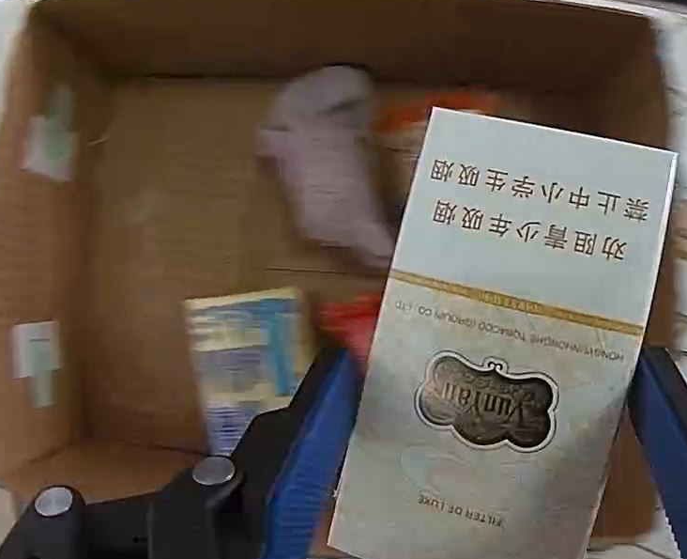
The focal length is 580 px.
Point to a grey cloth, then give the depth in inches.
(x=329, y=166), 11.9 inches
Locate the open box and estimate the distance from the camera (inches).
(x=15, y=224), 11.0 inches
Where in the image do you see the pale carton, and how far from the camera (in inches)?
(x=510, y=347), 4.1 inches
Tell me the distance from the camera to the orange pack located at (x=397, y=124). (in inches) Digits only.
13.0
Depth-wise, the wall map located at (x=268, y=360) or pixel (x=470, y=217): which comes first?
can't see any wall map
